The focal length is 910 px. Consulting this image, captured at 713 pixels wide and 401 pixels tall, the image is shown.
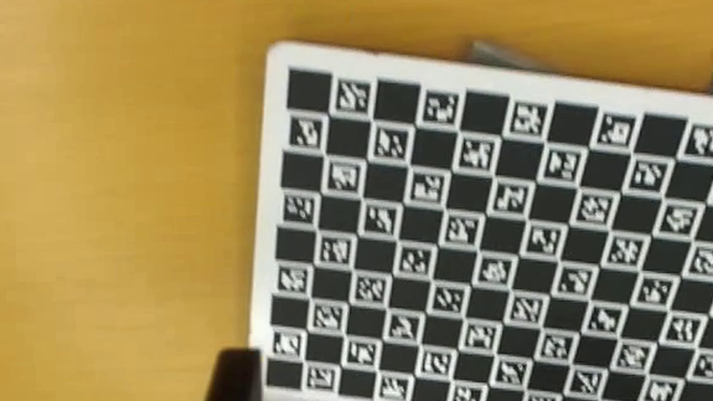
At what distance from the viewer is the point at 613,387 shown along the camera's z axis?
480mm

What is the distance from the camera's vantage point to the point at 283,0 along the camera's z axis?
16.58 inches

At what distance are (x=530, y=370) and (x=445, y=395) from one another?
4.7cm

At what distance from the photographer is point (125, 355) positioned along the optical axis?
500mm

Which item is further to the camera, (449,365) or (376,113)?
(449,365)

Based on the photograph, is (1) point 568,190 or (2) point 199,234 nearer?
(1) point 568,190

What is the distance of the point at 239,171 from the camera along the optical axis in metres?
0.454

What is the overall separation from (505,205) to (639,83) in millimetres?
82

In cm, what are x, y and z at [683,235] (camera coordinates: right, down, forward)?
(15.6, 1.7, 43.8)

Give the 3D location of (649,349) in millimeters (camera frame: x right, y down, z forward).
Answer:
(151, 77, 468)

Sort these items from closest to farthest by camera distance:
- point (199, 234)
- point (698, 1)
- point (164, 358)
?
point (698, 1) < point (199, 234) < point (164, 358)

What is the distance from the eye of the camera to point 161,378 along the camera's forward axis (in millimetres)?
504

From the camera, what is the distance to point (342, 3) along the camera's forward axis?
420mm

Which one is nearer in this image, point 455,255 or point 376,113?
point 376,113

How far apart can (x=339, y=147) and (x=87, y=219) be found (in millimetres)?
142

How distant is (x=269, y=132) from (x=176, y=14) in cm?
6.9

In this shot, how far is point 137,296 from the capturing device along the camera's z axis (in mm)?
485

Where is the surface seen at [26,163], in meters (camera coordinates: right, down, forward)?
(-0.167, -0.018, 0.459)

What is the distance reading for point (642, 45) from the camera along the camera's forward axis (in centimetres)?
42.1

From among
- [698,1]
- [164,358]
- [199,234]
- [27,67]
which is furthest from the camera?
[164,358]

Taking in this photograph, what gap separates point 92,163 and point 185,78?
0.220 feet

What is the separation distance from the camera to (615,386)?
1.574 ft

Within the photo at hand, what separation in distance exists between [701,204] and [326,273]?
18.2 cm
